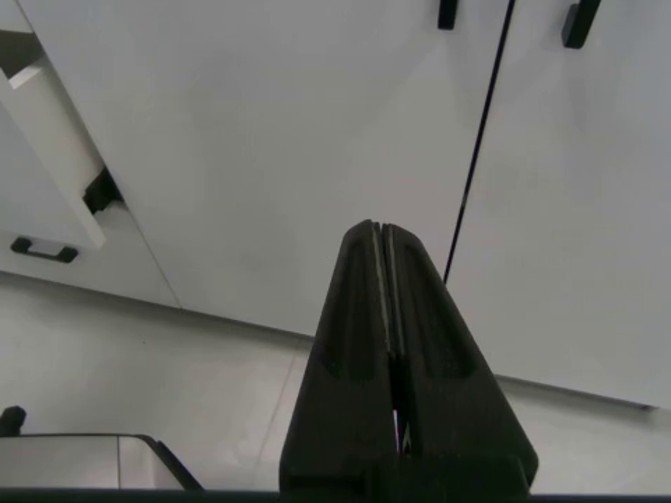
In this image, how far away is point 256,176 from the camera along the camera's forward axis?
1.579ft

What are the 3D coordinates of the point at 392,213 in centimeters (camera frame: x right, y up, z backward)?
(6.0, 4.0, -47.9)

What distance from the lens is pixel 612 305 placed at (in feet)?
1.69

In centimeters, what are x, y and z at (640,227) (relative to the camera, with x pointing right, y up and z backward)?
(29.1, 2.3, -42.2)

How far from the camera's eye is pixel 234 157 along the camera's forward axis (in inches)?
18.34

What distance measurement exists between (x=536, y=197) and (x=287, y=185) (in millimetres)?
247

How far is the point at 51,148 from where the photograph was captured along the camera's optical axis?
48.0 centimetres

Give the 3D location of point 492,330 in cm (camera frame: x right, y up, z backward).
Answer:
(21.2, -10.7, -60.7)

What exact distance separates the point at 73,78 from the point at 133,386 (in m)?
0.52

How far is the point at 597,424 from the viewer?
71.6cm

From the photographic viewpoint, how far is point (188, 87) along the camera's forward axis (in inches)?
16.27

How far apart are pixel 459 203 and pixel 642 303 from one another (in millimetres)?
254

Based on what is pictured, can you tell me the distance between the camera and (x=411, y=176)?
1.436 feet

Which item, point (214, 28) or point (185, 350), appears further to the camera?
point (185, 350)

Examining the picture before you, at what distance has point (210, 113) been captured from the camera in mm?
431

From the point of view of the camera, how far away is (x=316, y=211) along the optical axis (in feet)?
1.65

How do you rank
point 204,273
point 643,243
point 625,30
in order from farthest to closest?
point 204,273, point 643,243, point 625,30

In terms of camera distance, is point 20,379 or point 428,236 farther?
point 20,379

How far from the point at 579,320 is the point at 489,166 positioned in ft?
0.88

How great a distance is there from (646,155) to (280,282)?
43.9cm

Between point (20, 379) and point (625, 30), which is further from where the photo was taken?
point (20, 379)

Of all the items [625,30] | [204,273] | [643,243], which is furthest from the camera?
[204,273]

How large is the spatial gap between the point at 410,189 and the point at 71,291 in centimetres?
74.5
